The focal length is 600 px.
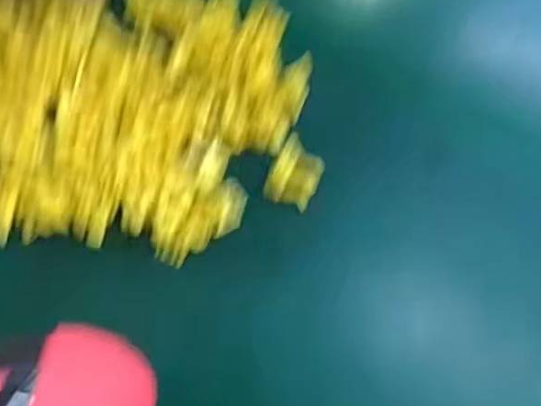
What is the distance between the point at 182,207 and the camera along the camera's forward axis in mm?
391

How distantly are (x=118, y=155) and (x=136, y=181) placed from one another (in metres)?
0.023

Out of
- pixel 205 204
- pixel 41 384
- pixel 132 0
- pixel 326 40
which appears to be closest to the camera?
pixel 41 384

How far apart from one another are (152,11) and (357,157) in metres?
0.671

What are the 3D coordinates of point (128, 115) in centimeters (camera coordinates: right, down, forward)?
(-9.7, -6.0, 41.2)

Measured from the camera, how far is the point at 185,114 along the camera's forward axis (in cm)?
41.2

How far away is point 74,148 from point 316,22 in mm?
727

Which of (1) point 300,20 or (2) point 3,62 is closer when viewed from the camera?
(2) point 3,62

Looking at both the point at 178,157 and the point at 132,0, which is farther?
the point at 132,0

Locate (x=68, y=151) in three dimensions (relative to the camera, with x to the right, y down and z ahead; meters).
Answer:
(-0.133, -0.034, 0.402)

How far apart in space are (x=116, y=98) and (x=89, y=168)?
0.053 meters

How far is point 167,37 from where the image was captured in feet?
1.382

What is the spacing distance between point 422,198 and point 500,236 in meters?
0.152

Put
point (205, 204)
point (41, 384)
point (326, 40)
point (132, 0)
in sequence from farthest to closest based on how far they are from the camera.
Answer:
point (326, 40) → point (132, 0) → point (205, 204) → point (41, 384)

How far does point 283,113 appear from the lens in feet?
1.370

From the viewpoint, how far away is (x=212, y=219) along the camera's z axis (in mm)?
388

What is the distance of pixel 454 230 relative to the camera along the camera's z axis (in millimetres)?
954

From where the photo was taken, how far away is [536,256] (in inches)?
32.73

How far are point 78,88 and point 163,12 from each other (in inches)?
3.49

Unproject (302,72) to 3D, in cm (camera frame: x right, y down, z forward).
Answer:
(2.3, -9.3, 42.3)

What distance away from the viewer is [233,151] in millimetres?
409

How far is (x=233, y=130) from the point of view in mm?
410
